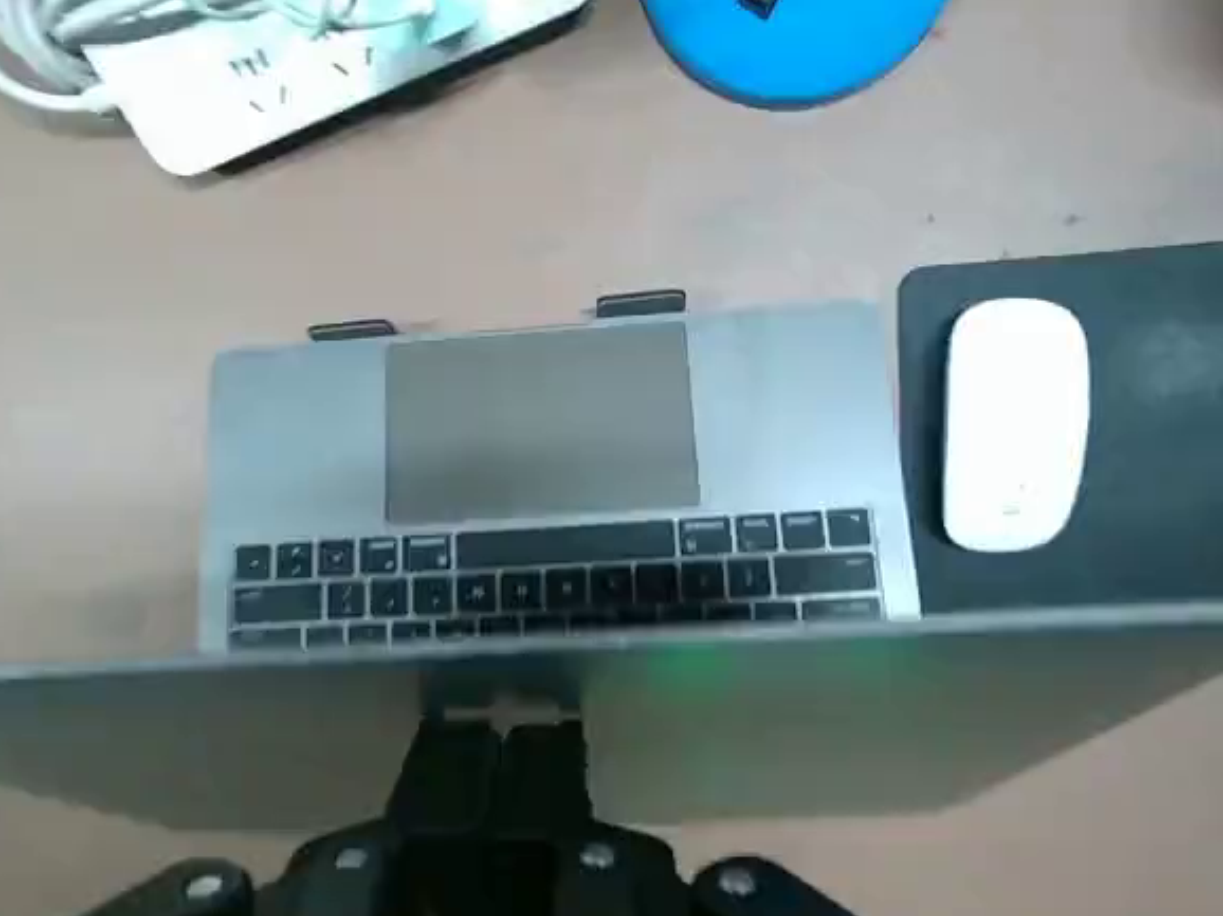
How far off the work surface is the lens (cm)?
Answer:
40 centimeters
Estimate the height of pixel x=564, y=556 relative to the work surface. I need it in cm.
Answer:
6 centimeters
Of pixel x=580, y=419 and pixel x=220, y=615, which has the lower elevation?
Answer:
pixel x=580, y=419
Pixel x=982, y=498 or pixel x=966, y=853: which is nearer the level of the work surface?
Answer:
pixel x=966, y=853
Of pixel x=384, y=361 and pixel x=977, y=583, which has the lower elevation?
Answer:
pixel x=977, y=583
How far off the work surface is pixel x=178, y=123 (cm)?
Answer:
3 centimeters
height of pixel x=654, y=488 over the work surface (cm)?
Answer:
5 centimeters
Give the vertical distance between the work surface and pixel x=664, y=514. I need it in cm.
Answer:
5 centimeters
